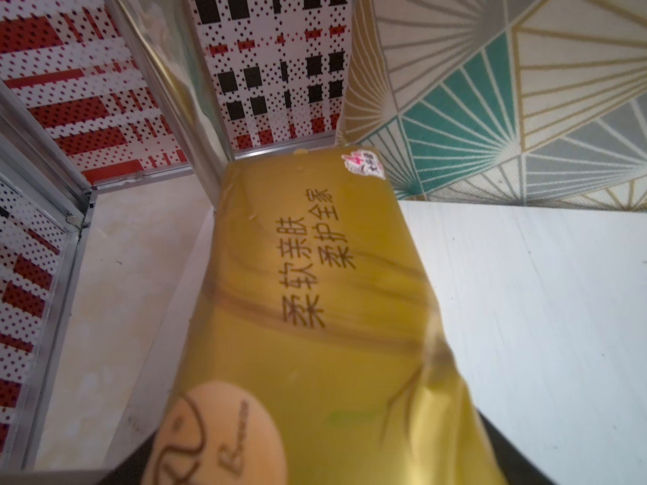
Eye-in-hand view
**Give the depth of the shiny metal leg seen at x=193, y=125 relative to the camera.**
~14.7 centimeters

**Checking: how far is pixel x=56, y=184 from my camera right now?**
~30.0 centimeters

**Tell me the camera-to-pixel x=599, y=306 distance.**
~16.4 centimeters

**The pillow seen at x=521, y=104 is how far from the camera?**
~14.6 centimeters

